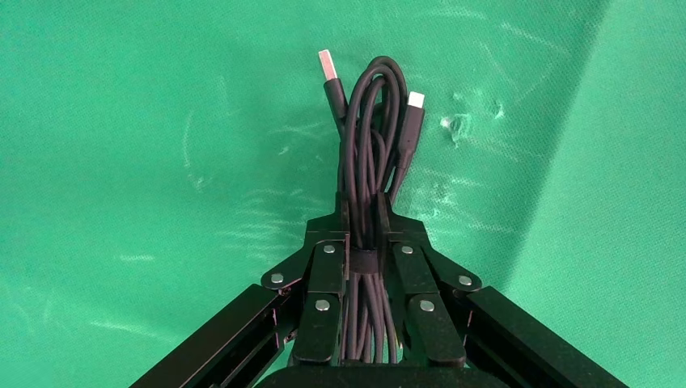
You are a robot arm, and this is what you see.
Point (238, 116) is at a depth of 17.5 centimetres.
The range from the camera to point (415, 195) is 17.6 centimetres.
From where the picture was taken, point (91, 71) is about 17.5 centimetres away.
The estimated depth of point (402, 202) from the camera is 17.7 centimetres.
